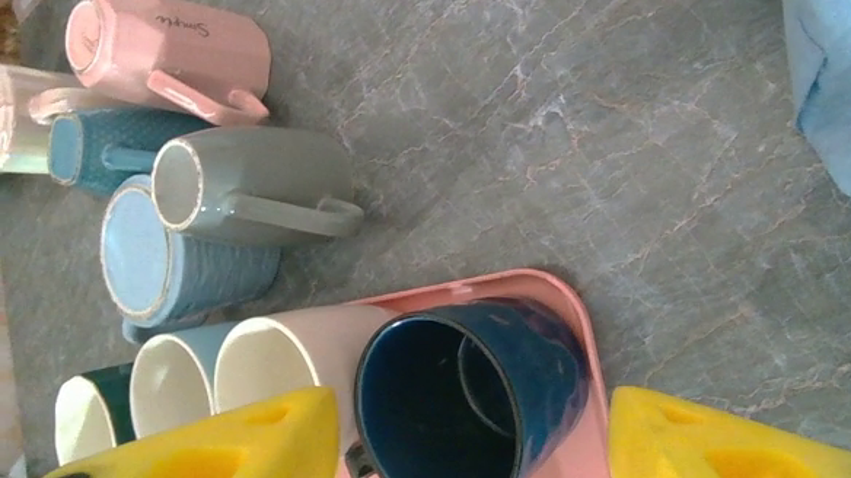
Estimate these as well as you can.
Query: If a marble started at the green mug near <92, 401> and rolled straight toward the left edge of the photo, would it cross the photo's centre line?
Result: no
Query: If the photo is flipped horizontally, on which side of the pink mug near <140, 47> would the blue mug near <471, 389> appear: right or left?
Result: left
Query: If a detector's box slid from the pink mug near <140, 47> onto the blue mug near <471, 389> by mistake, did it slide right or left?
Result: right
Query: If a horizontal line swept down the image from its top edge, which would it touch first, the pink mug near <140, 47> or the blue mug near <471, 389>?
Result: the pink mug
